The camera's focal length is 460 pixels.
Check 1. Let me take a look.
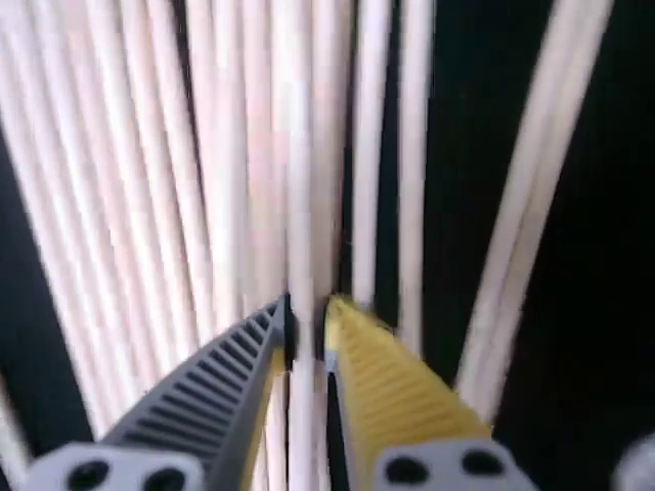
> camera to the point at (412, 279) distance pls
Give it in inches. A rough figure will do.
6 inches
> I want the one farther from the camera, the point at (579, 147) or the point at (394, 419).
the point at (579, 147)
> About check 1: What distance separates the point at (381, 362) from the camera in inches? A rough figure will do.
4 inches
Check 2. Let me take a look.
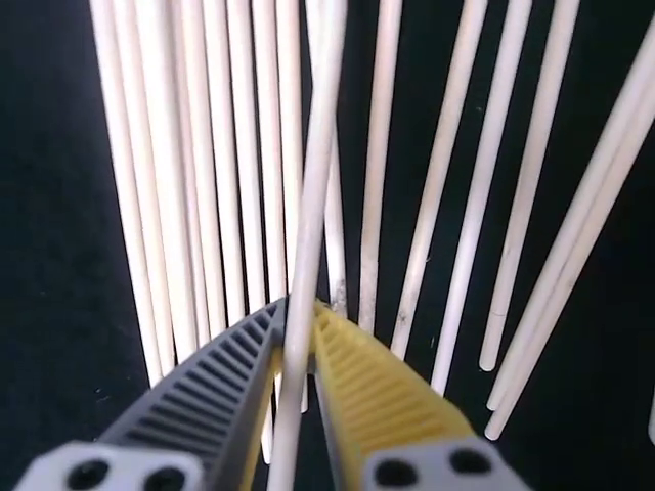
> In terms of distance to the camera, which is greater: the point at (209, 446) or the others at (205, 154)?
the others at (205, 154)
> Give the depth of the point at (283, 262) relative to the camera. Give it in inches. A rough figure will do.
6 inches
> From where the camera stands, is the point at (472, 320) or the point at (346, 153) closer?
the point at (346, 153)
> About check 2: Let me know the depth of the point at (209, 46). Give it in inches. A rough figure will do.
5 inches
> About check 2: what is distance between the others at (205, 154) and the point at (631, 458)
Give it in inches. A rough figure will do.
8 inches
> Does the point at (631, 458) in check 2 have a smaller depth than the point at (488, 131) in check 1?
no
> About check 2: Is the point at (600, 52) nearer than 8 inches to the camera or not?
yes
